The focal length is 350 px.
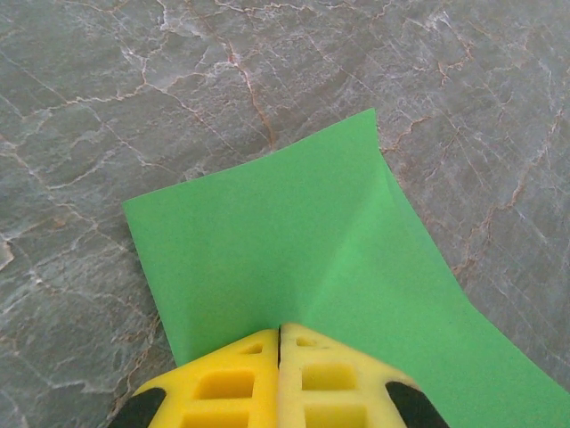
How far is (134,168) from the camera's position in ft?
0.317

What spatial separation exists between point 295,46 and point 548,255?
0.483 ft

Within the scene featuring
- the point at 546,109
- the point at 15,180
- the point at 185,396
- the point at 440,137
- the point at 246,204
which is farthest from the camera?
the point at 546,109

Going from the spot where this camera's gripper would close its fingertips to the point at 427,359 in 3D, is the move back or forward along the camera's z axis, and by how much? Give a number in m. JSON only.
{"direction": "forward", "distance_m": 0.021}

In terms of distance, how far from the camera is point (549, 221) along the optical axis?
0.169 meters

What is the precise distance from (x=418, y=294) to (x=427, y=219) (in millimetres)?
31

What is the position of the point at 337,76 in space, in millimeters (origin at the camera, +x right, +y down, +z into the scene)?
(23, -56, 141)

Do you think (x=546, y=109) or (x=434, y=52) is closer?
(x=434, y=52)

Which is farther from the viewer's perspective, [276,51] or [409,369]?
[276,51]

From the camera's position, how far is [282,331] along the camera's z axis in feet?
0.285

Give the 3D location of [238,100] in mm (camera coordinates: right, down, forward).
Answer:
(-14, -38, 118)

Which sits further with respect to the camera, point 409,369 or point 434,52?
point 434,52

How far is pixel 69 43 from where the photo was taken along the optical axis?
10.0 cm

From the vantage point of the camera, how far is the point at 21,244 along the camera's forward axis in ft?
0.264

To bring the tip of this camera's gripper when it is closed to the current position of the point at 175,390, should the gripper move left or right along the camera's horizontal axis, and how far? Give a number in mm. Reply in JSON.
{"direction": "left", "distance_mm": 20}

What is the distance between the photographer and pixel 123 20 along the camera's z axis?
0.110 meters

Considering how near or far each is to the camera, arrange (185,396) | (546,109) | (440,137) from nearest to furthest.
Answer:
(185,396) < (440,137) < (546,109)

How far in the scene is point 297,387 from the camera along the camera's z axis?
6.3cm

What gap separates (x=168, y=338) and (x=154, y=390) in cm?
2.5

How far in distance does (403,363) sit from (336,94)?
100mm

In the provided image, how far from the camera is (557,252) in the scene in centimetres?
16.4

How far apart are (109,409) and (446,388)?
10.1 centimetres

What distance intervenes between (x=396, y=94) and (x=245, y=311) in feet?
0.375

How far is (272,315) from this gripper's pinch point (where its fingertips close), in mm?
9

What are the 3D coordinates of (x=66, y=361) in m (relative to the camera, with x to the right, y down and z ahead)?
(-0.048, 0.033, 0.077)

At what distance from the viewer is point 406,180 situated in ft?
0.453

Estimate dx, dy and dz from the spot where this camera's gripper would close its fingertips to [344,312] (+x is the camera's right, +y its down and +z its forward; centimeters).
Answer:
(1.8, -0.5, 1.4)
